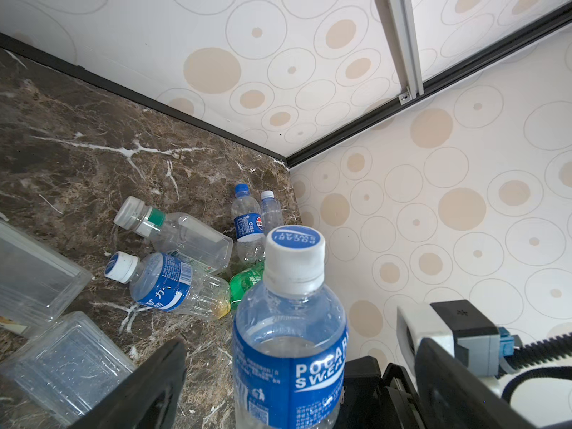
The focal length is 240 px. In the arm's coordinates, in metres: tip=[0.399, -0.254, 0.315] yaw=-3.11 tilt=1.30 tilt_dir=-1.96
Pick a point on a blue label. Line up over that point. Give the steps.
Blue label: at (288, 389)
Where the gripper would land: (54, 378)
Gap right in the image ~ 0.021 m
Gap up in the image ~ -0.011 m
Image right, in the arm's axes = (cos(yaw), sin(yaw)) = (cos(-3.11), sin(-3.11)) = (-1.000, -0.032)
Image up, in the arm's axes = (-sin(yaw), cos(yaw)) = (0.032, -1.000)
Move = gap right * image right + gap up * image up = 0.021 * (-1.000, -0.032) + (-0.011) * (0.032, -1.000) = (-0.021, 0.010) m
Target = tip + move = (0.399, -0.254) + (-0.021, 0.010) = (0.378, -0.244) m
Distance to move = sqrt((-0.021)**2 + 0.010**2) = 0.023 m
Lined up before moving (within 0.02 m)? 0.023 >= 0.02, so no
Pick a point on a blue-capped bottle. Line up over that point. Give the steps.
Blue-capped bottle: at (290, 317)
Where the gripper would land: (54, 378)
Gap right in the image ~ 0.011 m
Gap up in the image ~ 0.016 m
Image right, in the arm's axes = (cos(yaw), sin(yaw)) = (cos(-3.11), sin(-3.11)) = (-1.000, -0.032)
Image up, in the arm's axes = (-sin(yaw), cos(yaw)) = (0.032, -1.000)
Move = gap right * image right + gap up * image up = 0.011 * (-1.000, -0.032) + 0.016 * (0.032, -1.000) = (-0.010, -0.016) m
Target = tip + move = (0.399, -0.254) + (-0.010, -0.016) = (0.389, -0.270) m
Distance to move = sqrt((-0.010)**2 + (-0.016)**2) = 0.019 m
Lined up before moving (within 0.02 m)? 0.019 < 0.02, so yes
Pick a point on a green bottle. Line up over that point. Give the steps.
Green bottle: at (242, 282)
Where the gripper would land: (54, 378)
Gap right in the image ~ 0.204 m
Gap up in the image ~ 0.142 m
Image right, in the arm's axes = (cos(yaw), sin(yaw)) = (cos(-3.11), sin(-3.11)) = (-1.000, -0.032)
Image up, in the arm's axes = (-sin(yaw), cos(yaw)) = (0.032, -1.000)
Move = gap right * image right + gap up * image up = 0.204 * (-1.000, -0.032) + 0.142 * (0.032, -1.000) = (-0.199, -0.149) m
Target = tip + move = (0.399, -0.254) + (-0.199, -0.149) = (0.200, -0.403) m
Distance to move = sqrt((-0.199)**2 + (-0.149)**2) = 0.249 m
Lined up before moving (within 0.02 m)? 0.249 >= 0.02, so no
